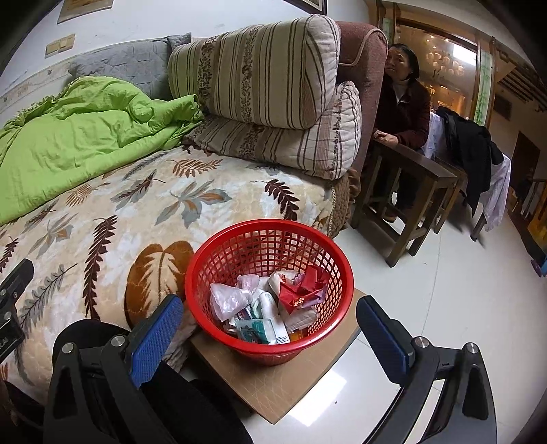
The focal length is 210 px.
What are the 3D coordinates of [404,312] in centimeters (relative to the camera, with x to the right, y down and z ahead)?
(54.7, 30.8, 68.4)

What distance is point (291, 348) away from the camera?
17.8cm

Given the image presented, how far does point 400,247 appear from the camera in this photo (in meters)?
0.80

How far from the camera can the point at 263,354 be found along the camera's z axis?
174mm

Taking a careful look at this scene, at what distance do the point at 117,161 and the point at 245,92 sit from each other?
471 millimetres

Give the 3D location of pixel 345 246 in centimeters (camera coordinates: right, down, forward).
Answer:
(36.3, 4.8, 96.2)

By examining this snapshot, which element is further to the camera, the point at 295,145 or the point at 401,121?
the point at 401,121

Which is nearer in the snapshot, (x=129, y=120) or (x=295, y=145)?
(x=295, y=145)

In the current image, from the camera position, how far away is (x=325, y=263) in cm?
30.4

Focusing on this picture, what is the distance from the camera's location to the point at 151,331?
73mm

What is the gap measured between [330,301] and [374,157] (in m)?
0.80

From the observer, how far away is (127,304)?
0.22m

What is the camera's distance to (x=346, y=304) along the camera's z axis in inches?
8.44

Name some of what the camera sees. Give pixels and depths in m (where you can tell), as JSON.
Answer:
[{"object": "small brown board", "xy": [274, 386], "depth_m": 0.287}, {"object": "seated person", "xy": [403, 102], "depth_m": 0.778}, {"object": "red mesh basket", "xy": [270, 283]}, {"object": "wooden table", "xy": [410, 191], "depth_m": 1.063}]

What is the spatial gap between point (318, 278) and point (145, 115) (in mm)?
794

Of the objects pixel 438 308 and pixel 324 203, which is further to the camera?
pixel 438 308

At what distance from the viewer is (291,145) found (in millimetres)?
484

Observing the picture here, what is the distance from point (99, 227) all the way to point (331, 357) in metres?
0.51
